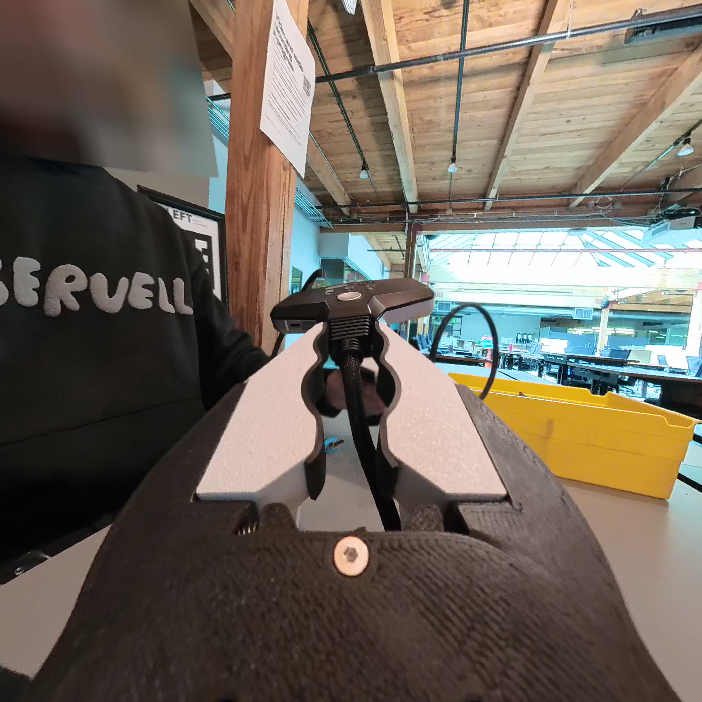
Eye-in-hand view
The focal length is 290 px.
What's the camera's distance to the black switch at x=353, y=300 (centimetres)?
approximately 16.5 centimeters
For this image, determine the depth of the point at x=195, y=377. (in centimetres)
approximately 42.9 centimeters
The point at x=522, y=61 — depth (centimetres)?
approximately 262.2 centimeters
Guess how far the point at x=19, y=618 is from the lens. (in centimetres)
approximately 15.7 centimeters
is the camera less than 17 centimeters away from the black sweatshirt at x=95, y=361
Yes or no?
no
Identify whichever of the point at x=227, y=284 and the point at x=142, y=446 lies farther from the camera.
the point at x=227, y=284
